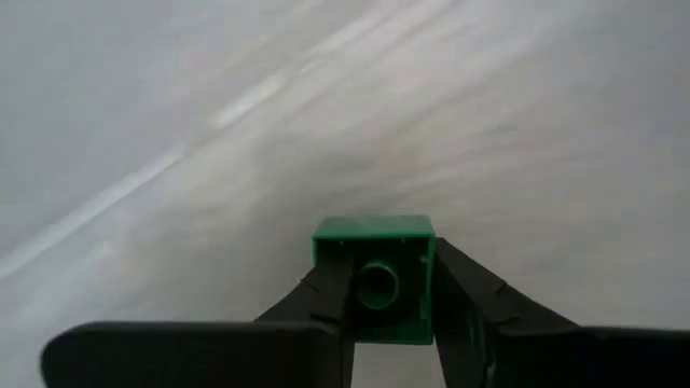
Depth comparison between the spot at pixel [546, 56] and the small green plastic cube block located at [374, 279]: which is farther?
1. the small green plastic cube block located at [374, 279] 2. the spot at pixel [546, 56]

2

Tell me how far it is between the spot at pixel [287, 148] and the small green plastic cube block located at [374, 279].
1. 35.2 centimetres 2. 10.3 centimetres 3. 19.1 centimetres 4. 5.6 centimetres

4

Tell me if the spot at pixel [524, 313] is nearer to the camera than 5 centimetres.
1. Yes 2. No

2

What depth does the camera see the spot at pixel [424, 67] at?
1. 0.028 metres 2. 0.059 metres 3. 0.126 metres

3

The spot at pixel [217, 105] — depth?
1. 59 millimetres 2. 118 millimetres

2

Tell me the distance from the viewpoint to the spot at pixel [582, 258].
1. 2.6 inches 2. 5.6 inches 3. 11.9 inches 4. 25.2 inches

2

